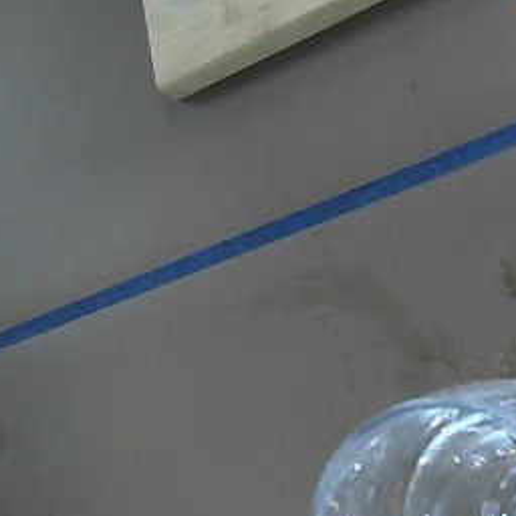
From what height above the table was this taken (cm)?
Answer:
37.5 cm
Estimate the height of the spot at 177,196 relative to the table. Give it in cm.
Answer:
0.0 cm
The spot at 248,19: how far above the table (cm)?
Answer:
1.7 cm
